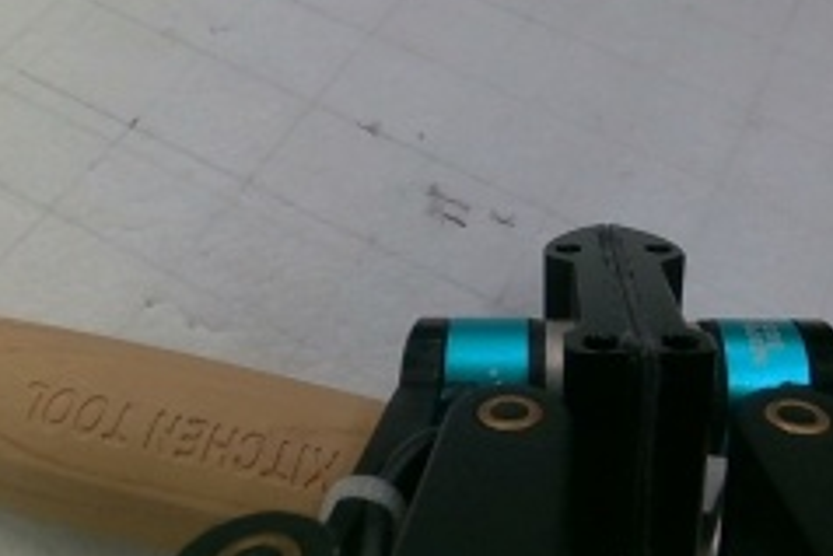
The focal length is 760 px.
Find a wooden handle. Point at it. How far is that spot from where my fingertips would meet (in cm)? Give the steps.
Where the fingertips would meet: pixel (597, 305), depth: about 11.4 cm
Wooden handle: pixel (138, 442), depth: about 8.9 cm
Forward = object depth - fingertip depth = 8.9 - 11.4 = -2.5 cm
Right of the fingertips: about -5.6 cm
Down from the fingertips: about 1.5 cm
Total distance = sqrt(forward^2 + right^2 + down^2) = sqrt((-2.5)^2 + (-5.6)^2 + 1.5^2) = 6.3 cm
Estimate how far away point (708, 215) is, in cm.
13.4
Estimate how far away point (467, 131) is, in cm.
13.7
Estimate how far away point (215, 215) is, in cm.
12.3
